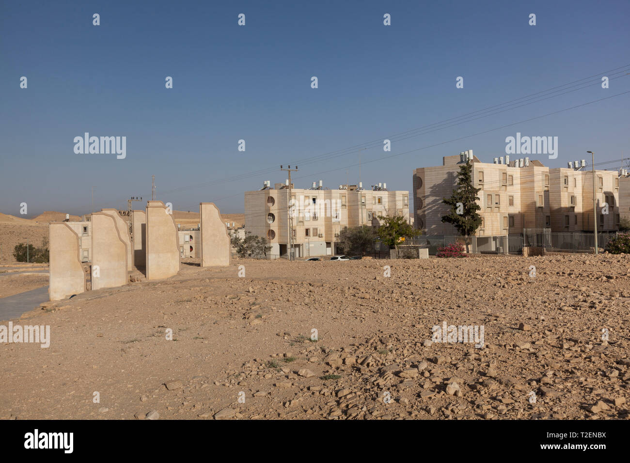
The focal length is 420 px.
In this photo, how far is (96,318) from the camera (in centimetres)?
1363

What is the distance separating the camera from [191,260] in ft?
98.7

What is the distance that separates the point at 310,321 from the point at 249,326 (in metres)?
1.67

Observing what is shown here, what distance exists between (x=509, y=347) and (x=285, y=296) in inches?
325

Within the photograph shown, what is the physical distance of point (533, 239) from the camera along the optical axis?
162ft

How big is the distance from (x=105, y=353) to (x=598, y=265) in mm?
18701

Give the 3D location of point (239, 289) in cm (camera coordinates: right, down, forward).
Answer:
(-302, 230, 1661)

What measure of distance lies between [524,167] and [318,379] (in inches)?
2248

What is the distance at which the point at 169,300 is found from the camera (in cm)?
1542

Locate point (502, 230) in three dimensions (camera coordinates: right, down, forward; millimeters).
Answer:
(23182, -90, 51562)

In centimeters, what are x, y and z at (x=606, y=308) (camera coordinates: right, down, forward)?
(753, 199, 1081)

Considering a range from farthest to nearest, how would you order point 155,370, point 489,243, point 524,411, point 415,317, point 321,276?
1. point 489,243
2. point 321,276
3. point 415,317
4. point 155,370
5. point 524,411

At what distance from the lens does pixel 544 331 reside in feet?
29.3

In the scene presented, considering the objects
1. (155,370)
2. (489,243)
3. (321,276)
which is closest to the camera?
(155,370)

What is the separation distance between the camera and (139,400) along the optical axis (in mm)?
6902

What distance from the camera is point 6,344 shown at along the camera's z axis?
11234mm

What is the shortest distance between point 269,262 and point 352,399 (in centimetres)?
2164

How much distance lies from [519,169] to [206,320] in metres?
52.9

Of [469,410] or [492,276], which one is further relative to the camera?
[492,276]

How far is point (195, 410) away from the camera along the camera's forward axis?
251 inches

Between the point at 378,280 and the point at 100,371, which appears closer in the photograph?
the point at 100,371

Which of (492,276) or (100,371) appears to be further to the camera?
(492,276)

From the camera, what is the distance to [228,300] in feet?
48.6
